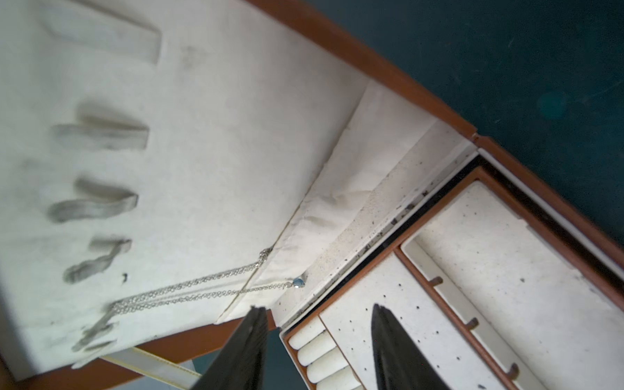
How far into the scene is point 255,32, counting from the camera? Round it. around 6 centimetres
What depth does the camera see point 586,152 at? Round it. around 13 centimetres
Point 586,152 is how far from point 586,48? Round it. around 5 centimetres
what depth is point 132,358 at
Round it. around 16 centimetres
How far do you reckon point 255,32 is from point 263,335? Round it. around 10 centimetres
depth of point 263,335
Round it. around 9 centimetres
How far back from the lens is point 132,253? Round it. around 10 centimetres
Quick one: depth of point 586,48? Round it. around 13 centimetres
